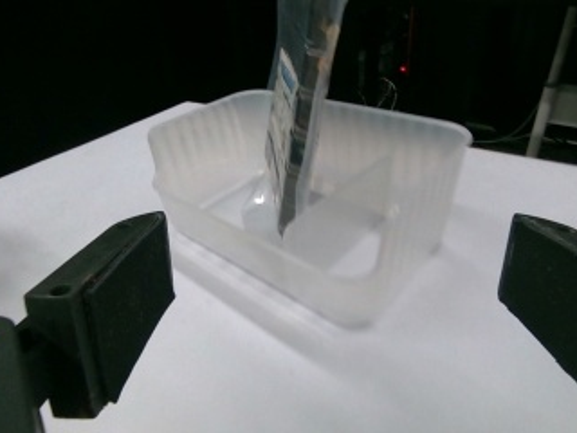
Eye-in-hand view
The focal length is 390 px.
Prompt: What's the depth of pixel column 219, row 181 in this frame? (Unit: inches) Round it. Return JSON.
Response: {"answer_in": 16}

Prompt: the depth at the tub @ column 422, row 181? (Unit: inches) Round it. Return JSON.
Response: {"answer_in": 9}

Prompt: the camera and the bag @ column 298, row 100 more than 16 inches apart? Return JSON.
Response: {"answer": false}

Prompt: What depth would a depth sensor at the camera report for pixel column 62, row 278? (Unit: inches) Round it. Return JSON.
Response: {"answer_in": 3}

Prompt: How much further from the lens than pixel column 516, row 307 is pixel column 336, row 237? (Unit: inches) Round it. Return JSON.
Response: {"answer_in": 8}

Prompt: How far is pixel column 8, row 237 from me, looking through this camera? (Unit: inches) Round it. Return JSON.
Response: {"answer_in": 15}

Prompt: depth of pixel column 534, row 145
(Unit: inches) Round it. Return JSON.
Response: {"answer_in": 58}

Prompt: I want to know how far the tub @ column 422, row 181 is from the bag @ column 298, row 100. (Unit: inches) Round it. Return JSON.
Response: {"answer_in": 3}

